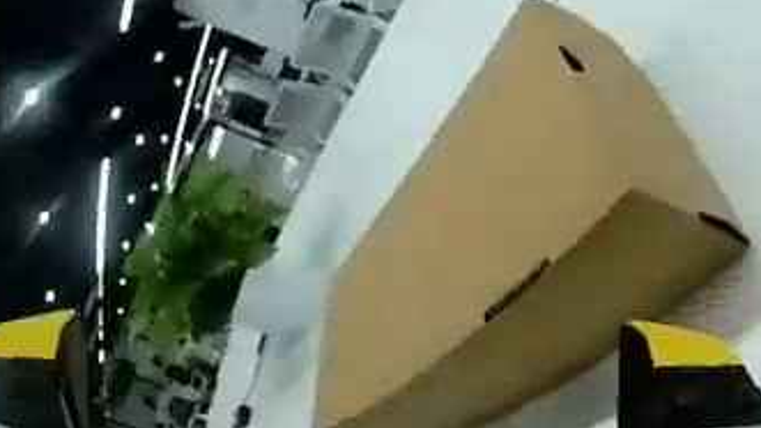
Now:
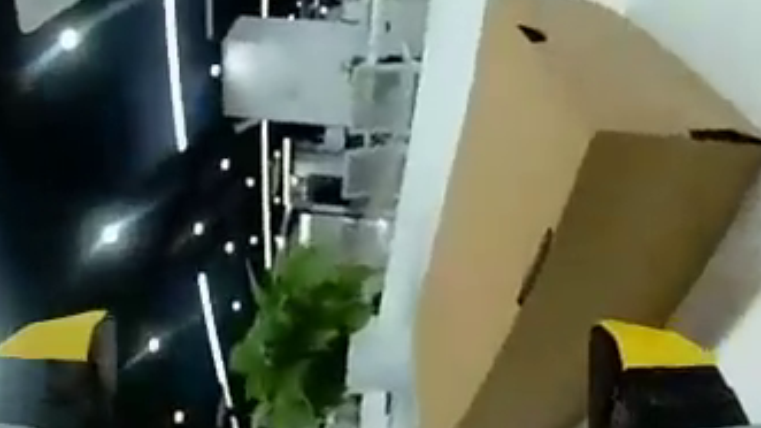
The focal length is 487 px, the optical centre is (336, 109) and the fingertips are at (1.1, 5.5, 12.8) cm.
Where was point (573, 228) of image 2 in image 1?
[568, 263]
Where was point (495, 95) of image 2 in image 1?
[509, 102]
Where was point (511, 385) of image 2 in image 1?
[441, 385]
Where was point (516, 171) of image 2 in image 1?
[517, 186]
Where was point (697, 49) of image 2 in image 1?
[702, 127]
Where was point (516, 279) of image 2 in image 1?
[489, 294]
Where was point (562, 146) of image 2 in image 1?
[584, 184]
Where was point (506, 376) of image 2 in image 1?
[442, 376]
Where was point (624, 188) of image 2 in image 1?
[629, 242]
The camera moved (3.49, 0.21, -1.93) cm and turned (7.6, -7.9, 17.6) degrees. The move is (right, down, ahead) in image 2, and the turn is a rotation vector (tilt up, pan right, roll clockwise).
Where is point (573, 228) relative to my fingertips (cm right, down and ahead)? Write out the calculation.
Match in image 1: (568, 263)
Lens distortion: too large to triangulate
Depth by eye ≈ 14.8 cm
Right of the camera ≈ 8.0 cm
Down from the camera ≈ 4.1 cm
From the fingertips = (right, down, depth) - fingertips = (8.0, 4.1, 14.8) - (1.1, 5.5, 12.8) = (6.9, -1.4, 2.0) cm
Would closing now pinch that exact spot? no
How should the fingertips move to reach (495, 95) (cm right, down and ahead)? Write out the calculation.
Match in image 1: (509, 102)
Lens distortion: small
With the camera's turn undone = (509, 102) rotated by (-7.6, 7.9, -17.6) degrees = (587, 101)
Shift in x = 587 - 495 = 92 px
Pixels from centre = 587 - 336 = 251 px
Depth = (focal length × move right - pixels from centre × move ahead) / shift = (487 × 3.49 - 251 × (-1.93)) / 92 = (1699.63 - (-484.43)) / 92 = 2184.06 / 92 = 23.7 cm
Right of the camera ≈ 8.0 cm
Down from the camera ≈ -0.7 cm
From the fingertips = (right, down, depth) - fingertips = (8.0, -0.7, 23.7) - (1.1, 5.5, 12.8) = (6.9, -6.2, 10.9) cm
Would closing now pinch that exact spot? no
